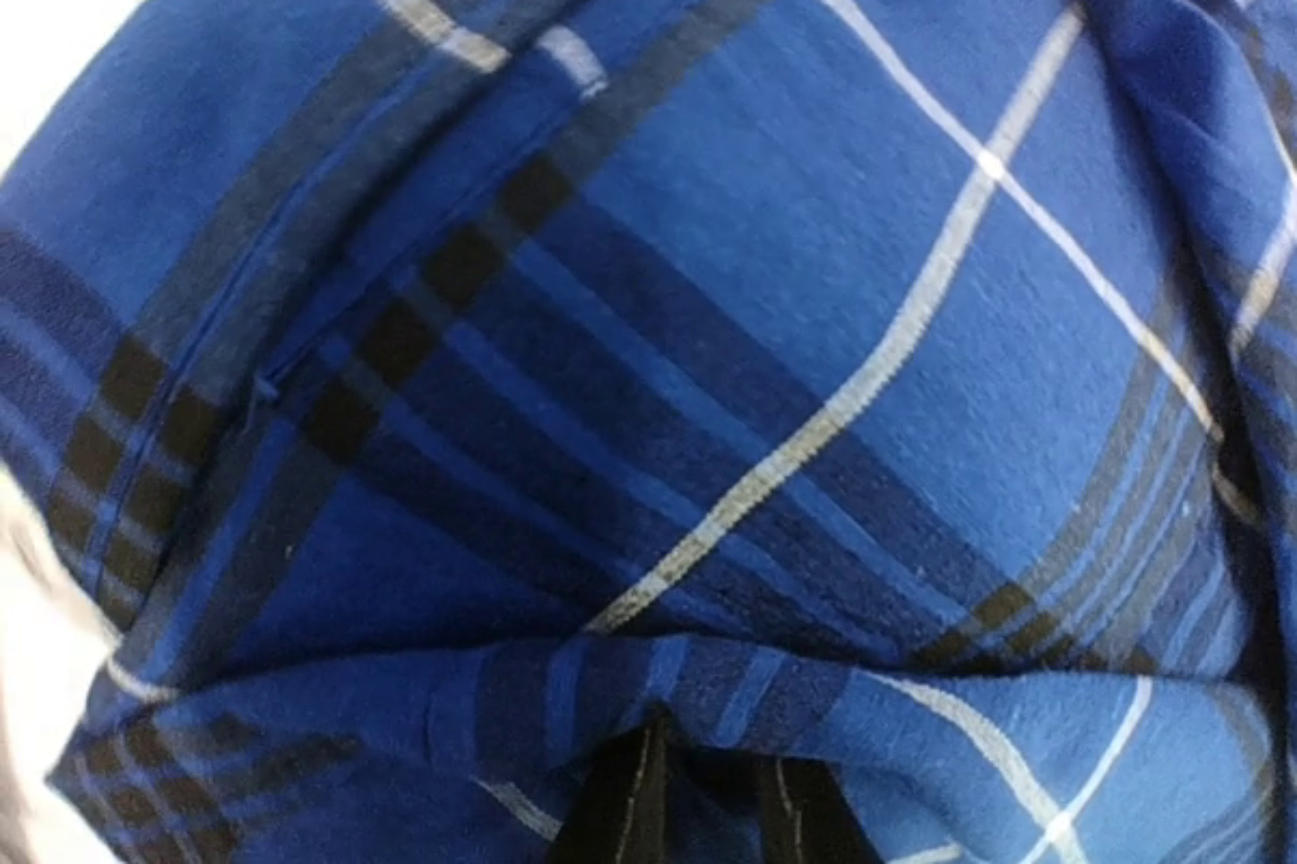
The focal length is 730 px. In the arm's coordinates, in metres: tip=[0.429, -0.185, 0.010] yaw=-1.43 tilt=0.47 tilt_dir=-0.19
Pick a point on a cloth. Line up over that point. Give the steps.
Cloth: pixel (772, 283)
Where the gripper would land: (710, 739)
Offset right in the image ≈ 0.009 m
Offset up in the image ≈ 0.062 m
Image right, in the arm's axes = (cos(yaw), sin(yaw)) = (cos(-1.43), sin(-1.43)) = (0.140, -0.990)
Image up, in the arm's axes = (-sin(yaw), cos(yaw)) = (0.990, 0.140)
Move = offset right × image right + offset up × image up = 0.009 × (0.140, -0.990) + 0.062 × (0.990, 0.140) = (0.063, 0.000) m
New position = tip + move = (0.429, -0.185) + (0.063, 0.000) = (0.492, -0.185) m
Distance to move = √(0.063² + 0.000²) = 0.063 m
Lined up before the move (within 0.02 m)? 0.063 ≥ 0.02, so no
